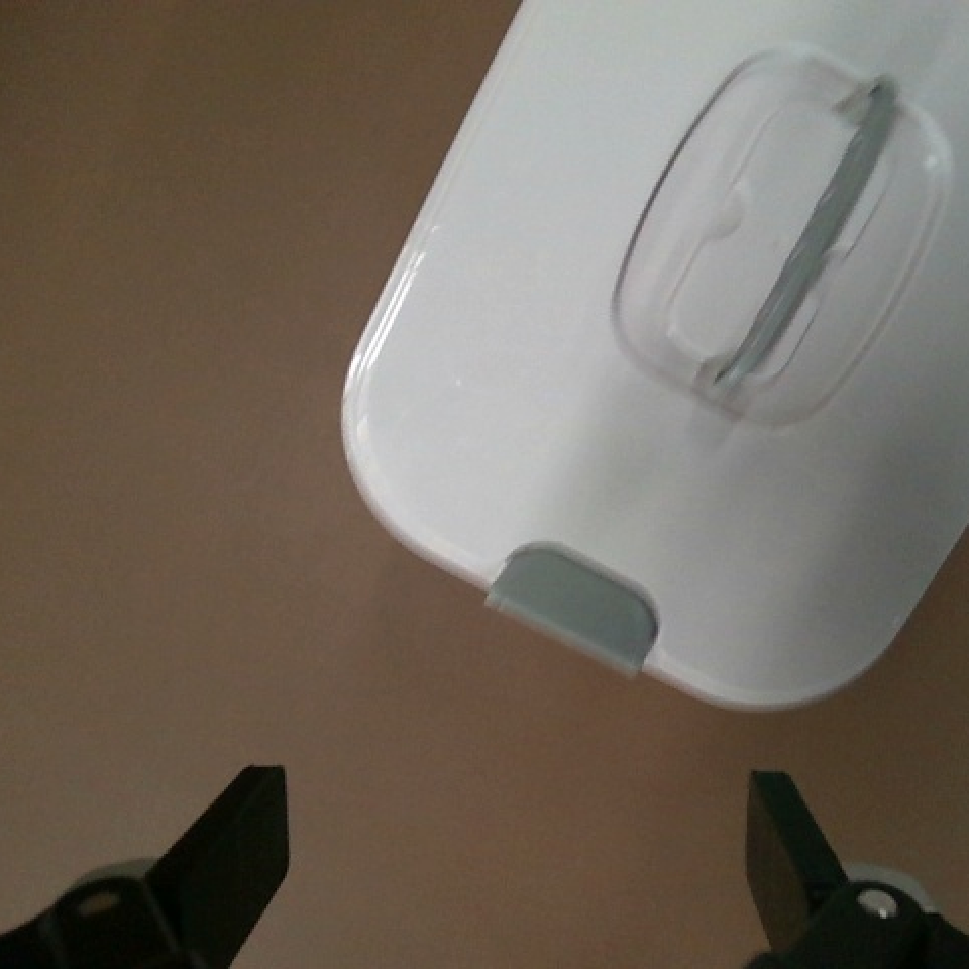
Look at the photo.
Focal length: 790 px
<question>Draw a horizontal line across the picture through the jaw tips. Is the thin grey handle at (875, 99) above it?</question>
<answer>Yes.</answer>
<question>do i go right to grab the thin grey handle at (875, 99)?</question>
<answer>Yes.</answer>
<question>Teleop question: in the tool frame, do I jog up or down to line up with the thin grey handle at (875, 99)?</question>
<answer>Up.</answer>
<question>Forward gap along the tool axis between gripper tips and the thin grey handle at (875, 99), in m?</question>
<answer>Approx. 0.120 meters.</answer>
